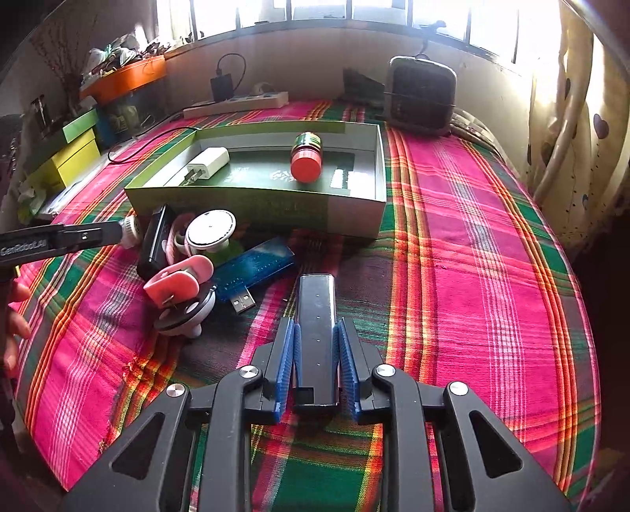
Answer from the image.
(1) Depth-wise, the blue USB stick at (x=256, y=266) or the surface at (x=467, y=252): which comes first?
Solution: The blue USB stick at (x=256, y=266).
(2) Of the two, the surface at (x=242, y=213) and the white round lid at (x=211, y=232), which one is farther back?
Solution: The surface at (x=242, y=213).
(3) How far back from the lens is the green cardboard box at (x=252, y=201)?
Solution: 16.5 cm.
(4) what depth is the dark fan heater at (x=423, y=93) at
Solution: 27.8 cm.
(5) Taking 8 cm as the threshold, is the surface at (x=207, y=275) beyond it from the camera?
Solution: Yep.
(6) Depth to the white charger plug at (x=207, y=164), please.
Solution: 22.3 cm.
